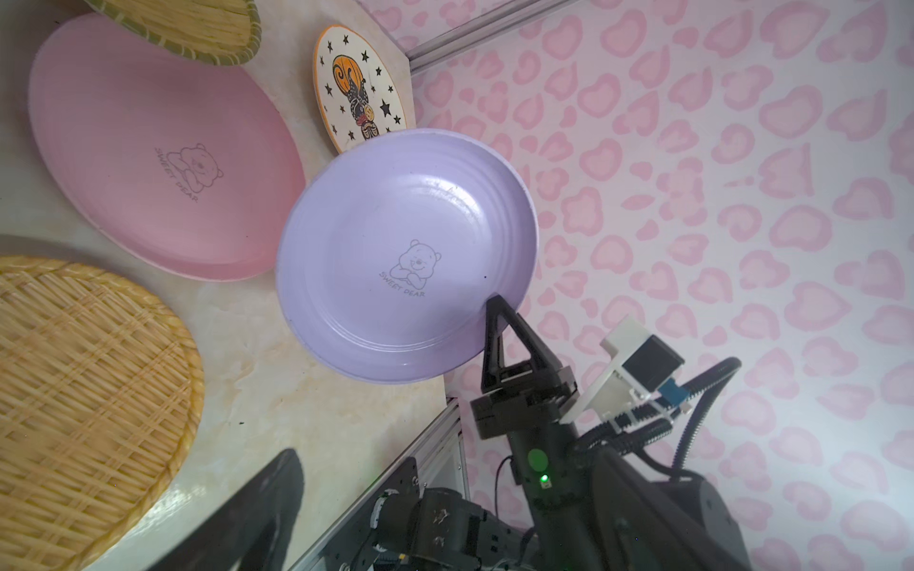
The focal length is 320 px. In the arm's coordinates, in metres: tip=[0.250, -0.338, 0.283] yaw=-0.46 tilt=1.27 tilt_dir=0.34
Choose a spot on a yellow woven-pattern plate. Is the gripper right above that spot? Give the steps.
Yellow woven-pattern plate: at (100, 358)
Spot straight below the gripper: (63, 424)
Offset right in the image: about 0.008 m
Offset up in the image: about 0.040 m
Image right, in the arm's axes = (cos(yaw), sin(yaw)) = (cos(-0.46), sin(-0.46)) = (0.896, -0.444)
Image up, in the arm's axes = (-sin(yaw), cos(yaw)) = (0.444, 0.896)
Move = offset right * image right + offset up * image up = 0.008 * (0.896, -0.444) + 0.040 * (0.444, 0.896) = (0.025, 0.032) m
New position = tip + move = (0.250, -0.338) + (0.025, 0.032) = (0.275, -0.306) m
Distance to move = sqrt(0.025^2 + 0.032^2) = 0.041 m
Lined up (within 0.02 m)? 0.041 >= 0.02, so no
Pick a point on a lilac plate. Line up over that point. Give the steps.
Lilac plate: at (411, 234)
Spot straight below the gripper: (63, 424)
Offset right in the image: about 0.099 m
Offset up in the image: about 0.126 m
Image right, in the arm's axes = (cos(yaw), sin(yaw)) = (cos(-0.46), sin(-0.46)) = (0.896, -0.444)
Image up, in the arm's axes = (-sin(yaw), cos(yaw)) = (0.444, 0.896)
Move = offset right * image right + offset up * image up = 0.099 * (0.896, -0.444) + 0.126 * (0.444, 0.896) = (0.145, 0.069) m
New position = tip + move = (0.250, -0.338) + (0.145, 0.069) = (0.395, -0.269) m
Distance to move = sqrt(0.145^2 + 0.069^2) = 0.161 m
Already lined up (within 0.02 m)? 0.161 >= 0.02, so no
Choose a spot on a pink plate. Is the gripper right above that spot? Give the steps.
Pink plate: at (166, 145)
Spot straight below the gripper: (63, 424)
Offset right in the image: about 0.013 m
Offset up in the image: about 0.203 m
Image right, in the arm's axes = (cos(yaw), sin(yaw)) = (cos(-0.46), sin(-0.46)) = (0.896, -0.444)
Image up, in the arm's axes = (-sin(yaw), cos(yaw)) = (0.444, 0.896)
Move = offset right * image right + offset up * image up = 0.013 * (0.896, -0.444) + 0.203 * (0.444, 0.896) = (0.102, 0.176) m
New position = tip + move = (0.250, -0.338) + (0.102, 0.176) = (0.352, -0.162) m
Distance to move = sqrt(0.102^2 + 0.176^2) = 0.203 m
Lined up (within 0.02 m)? 0.203 >= 0.02, so no
